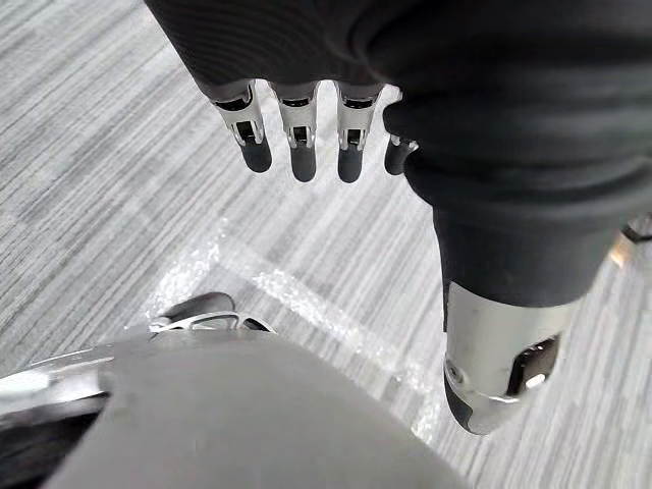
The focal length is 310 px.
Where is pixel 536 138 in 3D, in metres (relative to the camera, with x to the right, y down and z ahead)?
(0.030, -0.017, 0.046)

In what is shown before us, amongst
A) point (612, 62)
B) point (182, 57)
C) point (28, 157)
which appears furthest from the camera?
point (28, 157)

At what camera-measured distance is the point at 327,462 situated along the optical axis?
10.9 cm

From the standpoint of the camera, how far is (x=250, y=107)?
12.8cm

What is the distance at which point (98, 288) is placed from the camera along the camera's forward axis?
0.501m

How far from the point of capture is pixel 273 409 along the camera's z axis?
0.326ft

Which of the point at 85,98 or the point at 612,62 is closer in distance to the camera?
the point at 612,62

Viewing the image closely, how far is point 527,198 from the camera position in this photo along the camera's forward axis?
4.7cm

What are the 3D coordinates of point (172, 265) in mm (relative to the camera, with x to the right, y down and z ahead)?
(-283, 20, 532)

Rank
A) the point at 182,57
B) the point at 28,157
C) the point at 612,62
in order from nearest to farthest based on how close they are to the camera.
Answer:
the point at 612,62 → the point at 182,57 → the point at 28,157

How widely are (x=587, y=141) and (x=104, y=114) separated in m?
0.712

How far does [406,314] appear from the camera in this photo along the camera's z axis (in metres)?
0.654

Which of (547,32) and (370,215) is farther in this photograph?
(370,215)

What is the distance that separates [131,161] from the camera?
544 millimetres

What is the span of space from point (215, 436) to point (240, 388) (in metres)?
0.023

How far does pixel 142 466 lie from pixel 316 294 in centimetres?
50.0

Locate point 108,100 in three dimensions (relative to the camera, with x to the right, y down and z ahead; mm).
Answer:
(-410, -276, 551)

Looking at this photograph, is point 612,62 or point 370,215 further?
point 370,215

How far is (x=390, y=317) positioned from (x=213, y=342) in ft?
1.731

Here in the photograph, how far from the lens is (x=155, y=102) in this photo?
0.571m

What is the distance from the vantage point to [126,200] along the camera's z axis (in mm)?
531

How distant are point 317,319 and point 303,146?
46.8 centimetres

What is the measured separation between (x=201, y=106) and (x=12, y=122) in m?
0.305
